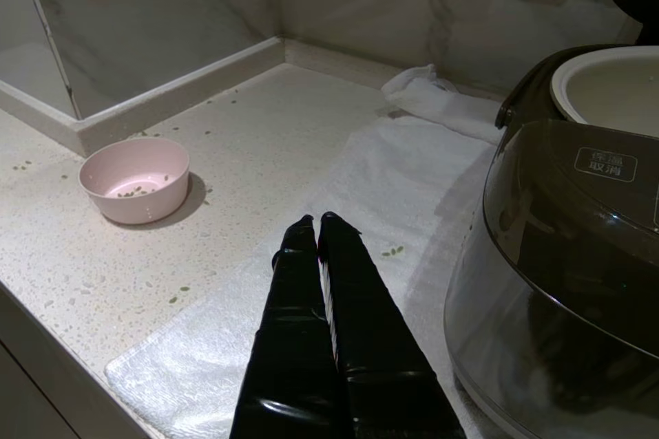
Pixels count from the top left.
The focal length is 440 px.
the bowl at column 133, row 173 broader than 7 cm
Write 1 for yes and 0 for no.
1
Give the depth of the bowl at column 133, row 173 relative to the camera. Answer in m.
Approximately 0.534 m.
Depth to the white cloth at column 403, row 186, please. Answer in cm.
Approximately 50.5 cm.
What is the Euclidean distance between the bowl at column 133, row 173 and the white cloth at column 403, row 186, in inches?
Approximately 12.7 in.
